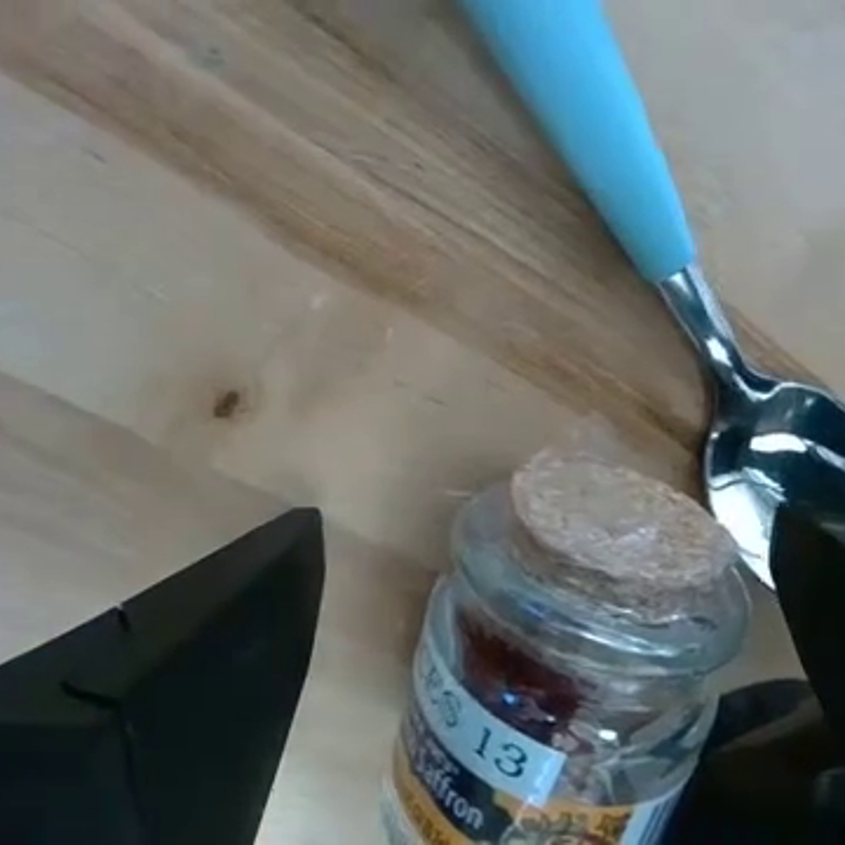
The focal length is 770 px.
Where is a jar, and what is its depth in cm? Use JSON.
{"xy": [587, 602], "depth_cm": 8.8}
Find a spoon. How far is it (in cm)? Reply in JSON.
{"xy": [792, 449], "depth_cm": 12.5}
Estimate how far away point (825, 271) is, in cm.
12.1
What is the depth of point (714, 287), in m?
0.116
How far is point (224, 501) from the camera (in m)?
0.112
